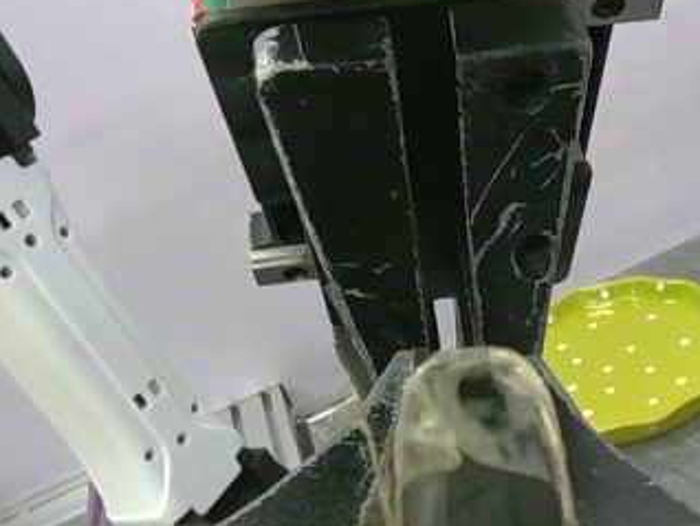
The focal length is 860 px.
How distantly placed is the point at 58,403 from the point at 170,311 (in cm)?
35.3

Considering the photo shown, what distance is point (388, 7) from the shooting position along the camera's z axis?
0.133m

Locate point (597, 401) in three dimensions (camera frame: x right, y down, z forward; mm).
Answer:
(184, 103, 621)

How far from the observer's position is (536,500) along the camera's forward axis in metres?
0.077

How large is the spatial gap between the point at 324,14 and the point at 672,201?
0.786 m

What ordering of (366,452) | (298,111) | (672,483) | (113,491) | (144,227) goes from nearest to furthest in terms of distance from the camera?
(366,452) < (298,111) < (113,491) < (672,483) < (144,227)

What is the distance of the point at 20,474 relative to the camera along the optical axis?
80.9 cm

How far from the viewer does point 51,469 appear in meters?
0.813

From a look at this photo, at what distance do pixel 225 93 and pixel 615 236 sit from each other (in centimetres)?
75.6

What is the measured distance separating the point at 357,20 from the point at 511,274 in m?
0.053

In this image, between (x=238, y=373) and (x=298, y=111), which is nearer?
(x=298, y=111)

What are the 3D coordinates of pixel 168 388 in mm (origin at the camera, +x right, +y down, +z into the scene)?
(-89, 63, 450)

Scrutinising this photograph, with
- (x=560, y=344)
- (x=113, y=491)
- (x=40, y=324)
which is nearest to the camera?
(x=40, y=324)

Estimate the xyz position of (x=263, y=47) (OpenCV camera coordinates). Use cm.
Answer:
(-1.3, -3.3, 13.3)

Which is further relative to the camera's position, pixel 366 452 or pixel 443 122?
pixel 443 122

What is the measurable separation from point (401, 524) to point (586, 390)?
591 mm

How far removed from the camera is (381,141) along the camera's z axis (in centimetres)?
13.8

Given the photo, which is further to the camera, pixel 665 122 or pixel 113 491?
pixel 665 122

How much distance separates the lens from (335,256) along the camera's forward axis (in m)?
0.153

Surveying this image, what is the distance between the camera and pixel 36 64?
68.4 cm

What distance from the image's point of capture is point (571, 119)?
0.137 m

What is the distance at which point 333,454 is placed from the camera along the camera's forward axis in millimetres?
107

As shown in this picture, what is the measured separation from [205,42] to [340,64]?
2.3 cm
